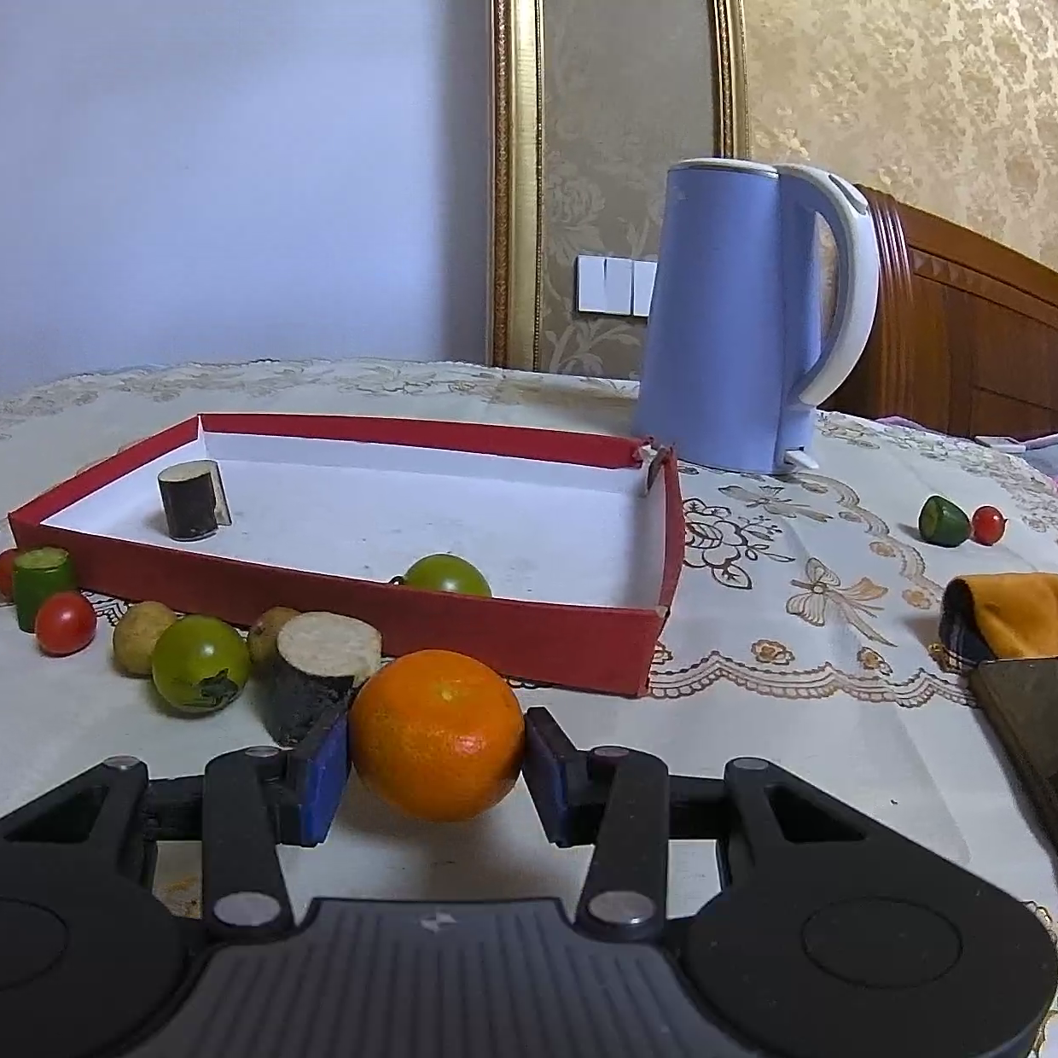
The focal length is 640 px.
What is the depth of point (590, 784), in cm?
9.7
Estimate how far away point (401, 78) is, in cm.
81.3
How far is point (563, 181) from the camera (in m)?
0.817
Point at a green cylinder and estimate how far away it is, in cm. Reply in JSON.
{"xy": [42, 585], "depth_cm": 24.4}
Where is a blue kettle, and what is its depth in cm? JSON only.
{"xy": [741, 316], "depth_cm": 38.1}
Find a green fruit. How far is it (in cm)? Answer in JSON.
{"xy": [447, 572], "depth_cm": 23.0}
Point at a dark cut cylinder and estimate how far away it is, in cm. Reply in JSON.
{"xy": [316, 675], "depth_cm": 18.2}
